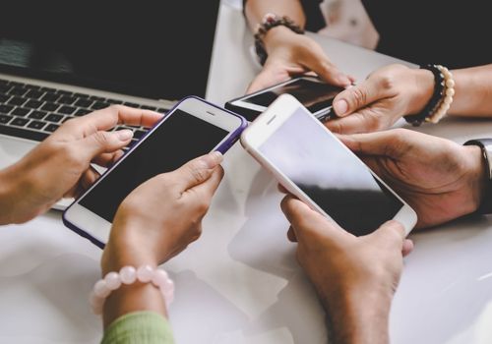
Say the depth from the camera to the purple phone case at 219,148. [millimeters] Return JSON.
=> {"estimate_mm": 575}
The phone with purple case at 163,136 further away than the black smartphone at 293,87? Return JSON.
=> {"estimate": false}
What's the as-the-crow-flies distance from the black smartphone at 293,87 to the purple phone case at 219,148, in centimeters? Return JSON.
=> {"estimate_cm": 15.0}
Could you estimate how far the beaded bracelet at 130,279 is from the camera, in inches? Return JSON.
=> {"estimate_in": 18.6}
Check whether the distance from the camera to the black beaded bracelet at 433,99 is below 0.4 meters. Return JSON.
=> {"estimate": false}
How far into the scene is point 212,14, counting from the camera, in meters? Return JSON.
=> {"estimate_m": 0.646}
